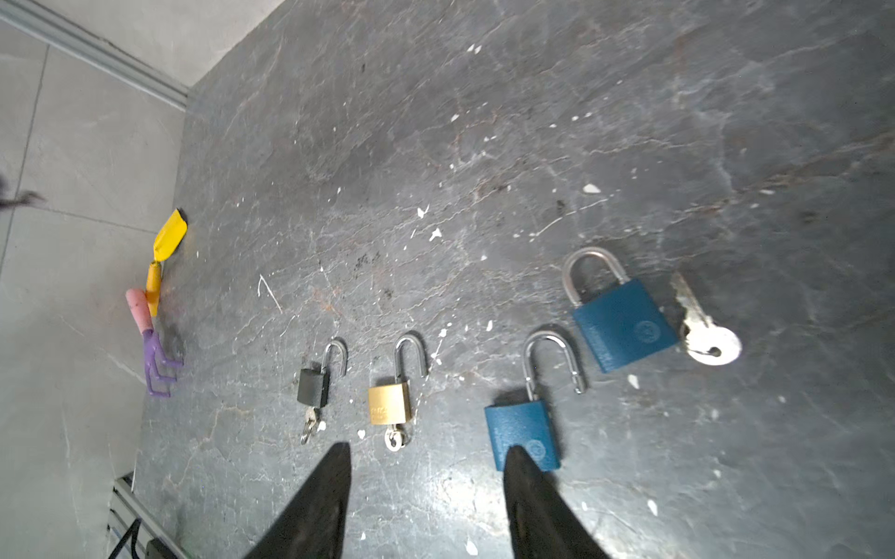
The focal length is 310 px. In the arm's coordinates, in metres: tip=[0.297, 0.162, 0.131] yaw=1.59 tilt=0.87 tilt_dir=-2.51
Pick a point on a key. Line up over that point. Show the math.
Key: at (312, 416)
Spot straight below the gripper: (528, 406)
Gap right in the picture ≈ -0.205 m
Gap up in the picture ≈ -0.025 m
Picture right, in the arm's axes = (cos(yaw), sin(yaw)) = (cos(1.59), sin(1.59)) = (-0.019, 1.000)
Picture up, in the arm's axes = (-sin(yaw), cos(yaw)) = (-1.000, -0.019)
Move = gap right · picture right + gap up · picture up = -0.205 · (-0.019, 1.000) + (-0.025) · (-1.000, -0.019) = (0.029, -0.205) m
New position = tip + move = (0.297, 0.162) + (0.029, -0.205) = (0.326, -0.043) m
Distance to move = √(0.029² + (-0.205)²) = 0.207 m
Lined up to begin with (within 0.02 m)? 0.207 ≥ 0.02, so no
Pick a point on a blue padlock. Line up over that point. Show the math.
Blue padlock: at (517, 424)
Spot straight below the gripper: (528, 406)
Gap right in the picture ≈ -0.007 m
Gap up in the picture ≈ -0.010 m
Picture right, in the arm's axes = (cos(yaw), sin(yaw)) = (cos(1.59), sin(1.59)) = (-0.019, 1.000)
Picture up, in the arm's axes = (-sin(yaw), cos(yaw)) = (-1.000, -0.019)
Move = gap right · picture right + gap up · picture up = -0.007 · (-0.019, 1.000) + (-0.010) · (-1.000, -0.019) = (0.010, -0.007) m
New position = tip + move = (0.297, 0.162) + (0.010, -0.007) = (0.307, 0.155) m
Distance to move = √(0.010² + (-0.007)²) = 0.012 m
Lined up to begin with (within 0.02 m)? 0.012 < 0.02, so yes
